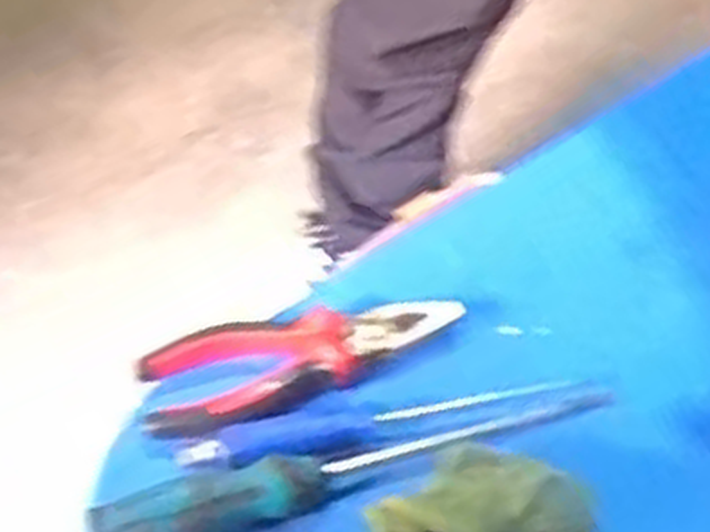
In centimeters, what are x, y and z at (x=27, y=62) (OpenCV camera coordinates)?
(-45.0, -28.1, 179.5)

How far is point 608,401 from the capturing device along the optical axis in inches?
24.02

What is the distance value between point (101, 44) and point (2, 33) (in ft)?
0.476

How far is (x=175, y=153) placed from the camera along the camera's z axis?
64.29 inches

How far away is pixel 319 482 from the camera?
1.910 feet

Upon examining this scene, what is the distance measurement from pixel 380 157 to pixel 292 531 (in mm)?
706

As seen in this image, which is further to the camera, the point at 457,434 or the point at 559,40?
the point at 559,40

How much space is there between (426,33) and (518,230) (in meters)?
0.368

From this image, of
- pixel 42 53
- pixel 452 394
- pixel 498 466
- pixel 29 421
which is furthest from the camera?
pixel 42 53

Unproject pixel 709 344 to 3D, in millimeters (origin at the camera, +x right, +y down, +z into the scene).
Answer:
(177, 39, 627)

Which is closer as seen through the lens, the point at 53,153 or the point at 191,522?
the point at 191,522

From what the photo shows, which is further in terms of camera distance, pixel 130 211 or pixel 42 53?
pixel 42 53

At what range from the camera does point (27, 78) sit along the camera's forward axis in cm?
178.2

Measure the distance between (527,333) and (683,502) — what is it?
0.382ft

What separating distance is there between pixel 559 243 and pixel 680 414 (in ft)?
0.375

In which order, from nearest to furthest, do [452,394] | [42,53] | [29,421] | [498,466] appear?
[498,466] → [452,394] → [29,421] → [42,53]

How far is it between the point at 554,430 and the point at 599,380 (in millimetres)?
38

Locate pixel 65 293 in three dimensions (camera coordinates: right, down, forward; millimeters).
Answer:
(-353, 34, 1588)

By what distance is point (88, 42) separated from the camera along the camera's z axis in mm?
1793

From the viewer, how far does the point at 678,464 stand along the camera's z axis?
590mm

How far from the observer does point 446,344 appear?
0.633m

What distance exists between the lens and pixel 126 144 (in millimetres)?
1656

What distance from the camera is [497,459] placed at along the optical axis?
568 mm
